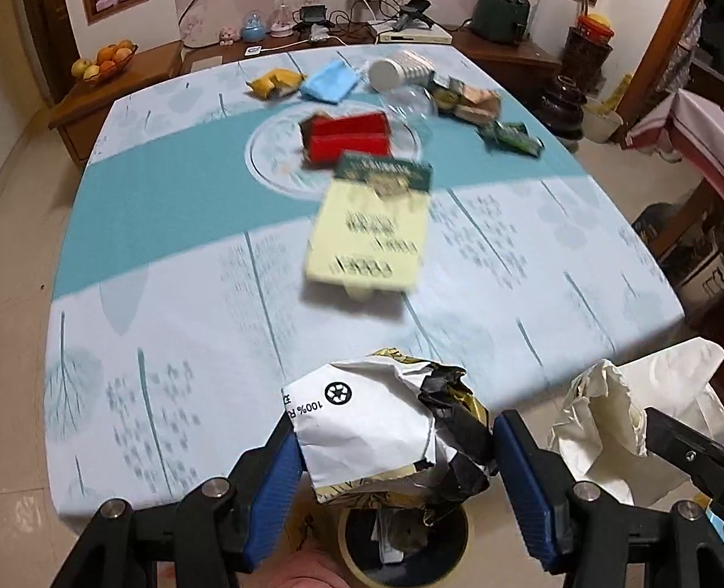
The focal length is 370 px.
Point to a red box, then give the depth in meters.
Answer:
(348, 142), 0.359 meters

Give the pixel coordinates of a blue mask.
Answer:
(327, 83)

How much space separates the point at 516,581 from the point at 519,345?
771mm

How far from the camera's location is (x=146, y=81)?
3.059 ft

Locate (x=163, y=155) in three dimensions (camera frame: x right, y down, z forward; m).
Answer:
(-0.249, -0.176, 0.397)

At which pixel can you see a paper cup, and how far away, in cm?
[401, 70], 44.1 cm

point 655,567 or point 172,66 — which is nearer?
point 655,567

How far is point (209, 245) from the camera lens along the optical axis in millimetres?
320

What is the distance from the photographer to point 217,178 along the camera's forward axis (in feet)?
1.212

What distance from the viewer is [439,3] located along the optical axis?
4.684 feet

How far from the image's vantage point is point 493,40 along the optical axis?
144.5 centimetres

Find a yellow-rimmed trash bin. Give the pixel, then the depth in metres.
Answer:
[392,587], 0.486 metres

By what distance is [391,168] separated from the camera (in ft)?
1.096

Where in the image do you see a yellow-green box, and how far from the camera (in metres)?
(368, 235), 0.289 metres

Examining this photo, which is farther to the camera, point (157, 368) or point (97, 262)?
point (97, 262)

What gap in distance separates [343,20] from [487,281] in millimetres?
1676

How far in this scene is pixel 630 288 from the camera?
0.313 m

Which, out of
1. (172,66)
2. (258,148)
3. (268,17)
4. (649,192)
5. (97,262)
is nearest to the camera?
(97,262)

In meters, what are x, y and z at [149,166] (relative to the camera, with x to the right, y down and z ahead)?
(-0.261, -0.159, 0.385)

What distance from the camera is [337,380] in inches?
4.47

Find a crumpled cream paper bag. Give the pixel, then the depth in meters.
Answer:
(611, 415), 0.131 meters

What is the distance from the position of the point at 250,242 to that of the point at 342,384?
0.790 feet

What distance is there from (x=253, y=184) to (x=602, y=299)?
363mm
